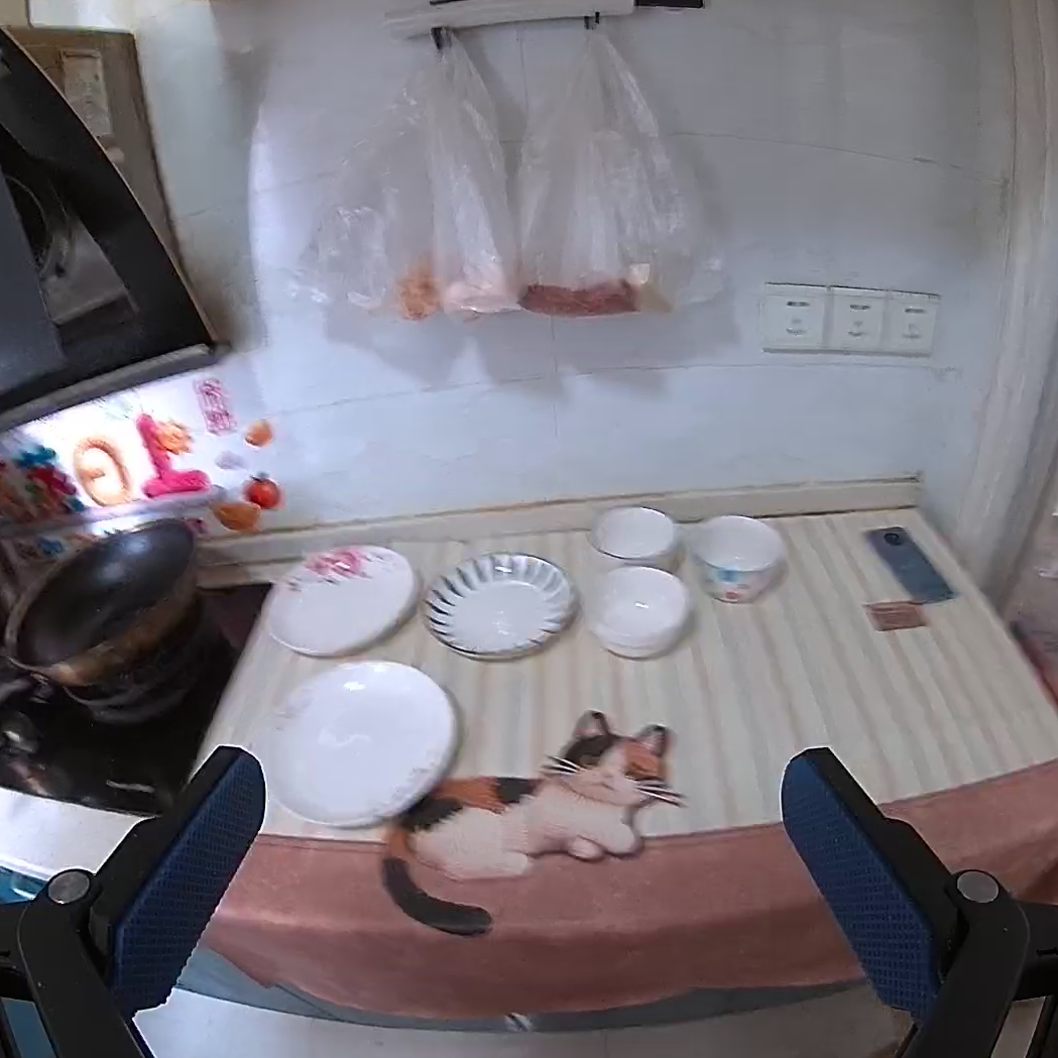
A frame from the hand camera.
Side to side, the width of the blue-rayed plate at [502, 604] is about 18.6 cm.
Depth comparison of the white plate at [362, 736] and the blue-rayed plate at [502, 604]: the farther is the blue-rayed plate.
The small brown card sits 66.5 cm from the camera.
